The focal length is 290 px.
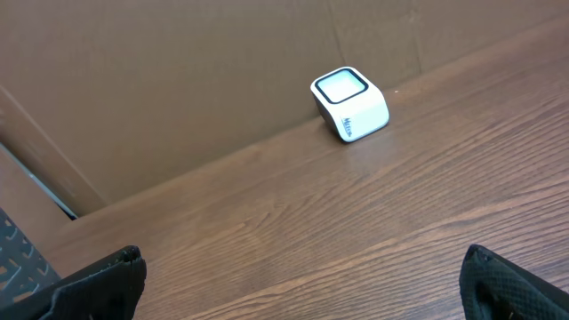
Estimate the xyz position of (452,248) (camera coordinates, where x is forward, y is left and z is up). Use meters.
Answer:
(0.261, -0.152, -0.080)

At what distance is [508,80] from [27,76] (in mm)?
875

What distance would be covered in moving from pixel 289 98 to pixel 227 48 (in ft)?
0.52

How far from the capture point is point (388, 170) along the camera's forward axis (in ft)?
1.26

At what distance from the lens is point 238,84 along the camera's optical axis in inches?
23.46

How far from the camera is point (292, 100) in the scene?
0.62m

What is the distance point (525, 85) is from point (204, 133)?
1.917 feet

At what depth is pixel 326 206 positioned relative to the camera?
1.227ft

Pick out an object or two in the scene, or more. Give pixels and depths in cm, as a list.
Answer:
- scanner (350, 105): 45.9 cm

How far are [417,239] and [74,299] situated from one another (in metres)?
0.28

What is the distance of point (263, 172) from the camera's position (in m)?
0.52

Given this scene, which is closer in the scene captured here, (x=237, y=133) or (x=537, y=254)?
(x=537, y=254)

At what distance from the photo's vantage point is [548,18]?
1.891 ft

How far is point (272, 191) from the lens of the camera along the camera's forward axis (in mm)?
453

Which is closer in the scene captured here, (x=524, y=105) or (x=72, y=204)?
(x=524, y=105)

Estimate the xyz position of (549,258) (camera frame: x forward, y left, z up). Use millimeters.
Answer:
(223, -207, -76)

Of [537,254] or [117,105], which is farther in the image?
[117,105]

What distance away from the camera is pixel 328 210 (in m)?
0.37
